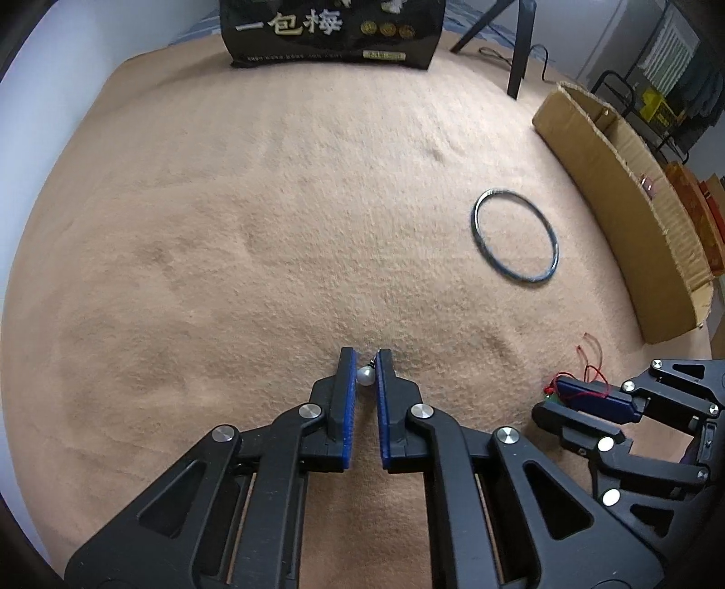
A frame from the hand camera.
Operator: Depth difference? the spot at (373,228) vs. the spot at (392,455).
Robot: roughly 0.085 m
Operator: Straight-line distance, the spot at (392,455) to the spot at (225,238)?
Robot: roughly 0.133 m
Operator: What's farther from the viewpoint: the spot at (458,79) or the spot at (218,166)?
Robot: the spot at (458,79)
